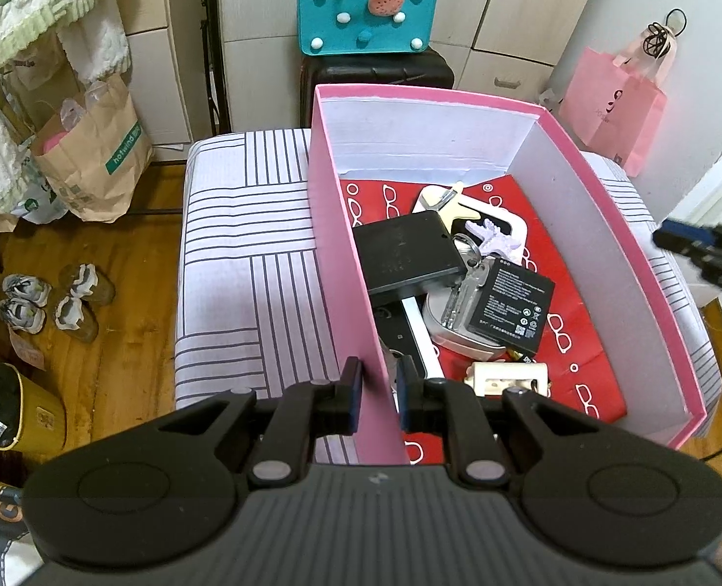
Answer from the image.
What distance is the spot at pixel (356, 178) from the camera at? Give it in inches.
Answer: 12.1 in
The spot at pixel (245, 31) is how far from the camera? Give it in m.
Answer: 0.727 m
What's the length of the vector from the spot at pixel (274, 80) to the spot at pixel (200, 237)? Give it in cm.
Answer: 83.3 cm
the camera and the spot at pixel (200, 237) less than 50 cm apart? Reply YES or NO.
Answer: YES
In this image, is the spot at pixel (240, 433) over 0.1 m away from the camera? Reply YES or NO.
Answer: NO
